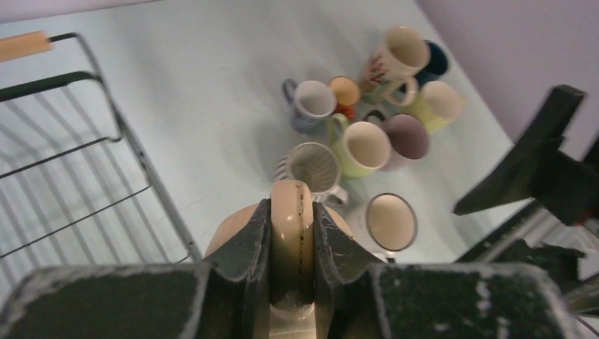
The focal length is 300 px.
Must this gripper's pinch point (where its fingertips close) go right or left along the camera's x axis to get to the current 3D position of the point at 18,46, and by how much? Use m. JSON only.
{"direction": "left", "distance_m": 0.276}

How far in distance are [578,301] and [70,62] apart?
679 mm

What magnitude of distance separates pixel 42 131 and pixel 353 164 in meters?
0.47

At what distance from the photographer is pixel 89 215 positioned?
1.409ft

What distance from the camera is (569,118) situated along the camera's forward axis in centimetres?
22.4

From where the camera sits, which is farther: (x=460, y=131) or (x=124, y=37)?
(x=460, y=131)

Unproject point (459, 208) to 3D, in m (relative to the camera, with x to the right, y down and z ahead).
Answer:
(0.137, 0.033, 0.261)

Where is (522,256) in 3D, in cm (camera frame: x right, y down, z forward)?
(44.1, 17.0, 59.9)

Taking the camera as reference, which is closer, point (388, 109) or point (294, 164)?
point (294, 164)

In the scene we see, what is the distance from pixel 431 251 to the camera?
575 millimetres

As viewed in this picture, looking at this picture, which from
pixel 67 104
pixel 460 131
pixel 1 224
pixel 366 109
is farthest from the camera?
pixel 460 131

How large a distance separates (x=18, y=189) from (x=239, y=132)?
32.0 centimetres

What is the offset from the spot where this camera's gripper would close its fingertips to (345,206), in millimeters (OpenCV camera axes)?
(82, 47, 401)

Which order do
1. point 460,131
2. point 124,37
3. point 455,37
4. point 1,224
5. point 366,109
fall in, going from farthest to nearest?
point 455,37
point 460,131
point 366,109
point 124,37
point 1,224

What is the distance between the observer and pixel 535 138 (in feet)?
0.77

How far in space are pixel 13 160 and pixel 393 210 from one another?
55.9cm

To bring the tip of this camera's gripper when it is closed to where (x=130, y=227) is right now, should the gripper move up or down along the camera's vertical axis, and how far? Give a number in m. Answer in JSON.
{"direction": "down", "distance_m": 0.064}

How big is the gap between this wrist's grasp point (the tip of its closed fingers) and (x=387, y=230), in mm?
362

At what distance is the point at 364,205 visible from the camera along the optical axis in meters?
0.47

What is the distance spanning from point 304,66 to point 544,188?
1.584ft

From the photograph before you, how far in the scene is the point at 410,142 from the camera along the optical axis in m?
0.56

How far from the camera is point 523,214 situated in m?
0.68

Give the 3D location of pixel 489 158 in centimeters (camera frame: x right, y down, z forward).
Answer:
(43.7, -2.8, 70.1)

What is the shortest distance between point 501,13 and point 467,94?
0.19m

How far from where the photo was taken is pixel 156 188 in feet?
1.52

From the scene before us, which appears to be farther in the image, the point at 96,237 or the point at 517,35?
the point at 517,35

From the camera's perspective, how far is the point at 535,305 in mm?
31
